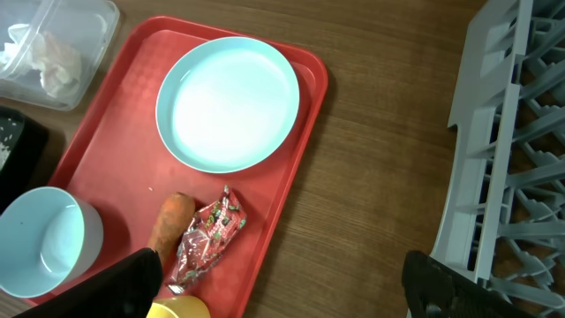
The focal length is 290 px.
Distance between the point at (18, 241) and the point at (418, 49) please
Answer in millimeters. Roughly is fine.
Estimated: 550 millimeters.
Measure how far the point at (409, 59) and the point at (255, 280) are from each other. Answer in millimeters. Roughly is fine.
Best guess: 330 millimeters.
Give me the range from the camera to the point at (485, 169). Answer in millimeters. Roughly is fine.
I'd estimate 253 millimeters.
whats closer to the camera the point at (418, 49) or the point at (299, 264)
The closer one is the point at (299, 264).
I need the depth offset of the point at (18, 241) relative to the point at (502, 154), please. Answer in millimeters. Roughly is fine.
Around 118 millimeters deeper.
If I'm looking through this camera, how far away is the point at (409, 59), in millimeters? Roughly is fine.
It's 365 millimeters away.
